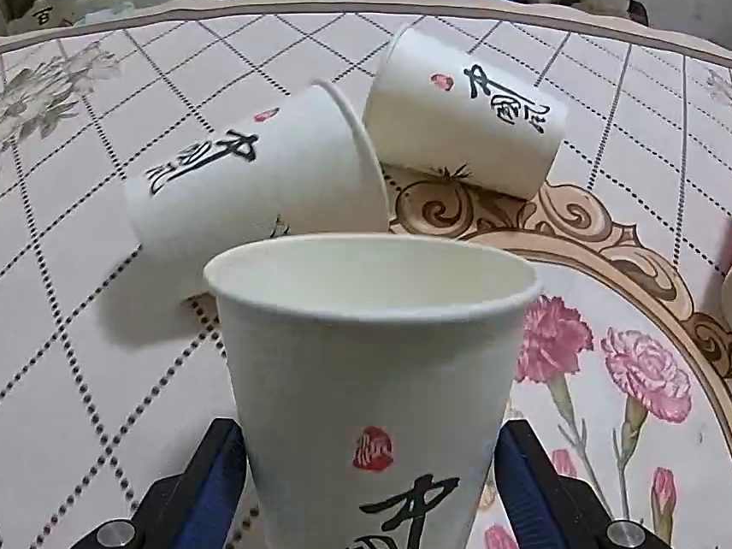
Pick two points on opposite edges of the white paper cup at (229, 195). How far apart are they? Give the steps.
Physical span ~ 8.8 cm
Opposite edges: (133, 228), (372, 148)
Span in the image = sqrt((372 - 133)**2 + (228 - 148)**2) = 252 px
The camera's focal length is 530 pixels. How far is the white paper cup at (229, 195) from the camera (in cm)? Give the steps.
Distance from the camera = focal length * physical span / span in the image = 530 * 8.8 / 252 = 18.5 cm
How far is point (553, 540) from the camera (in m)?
0.074
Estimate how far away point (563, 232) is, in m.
0.247
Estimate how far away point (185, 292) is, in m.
0.191
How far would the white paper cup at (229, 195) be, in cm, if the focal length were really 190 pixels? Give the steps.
Distance from the camera = focal length * physical span / span in the image = 190 * 8.8 / 252 = 6.6 cm
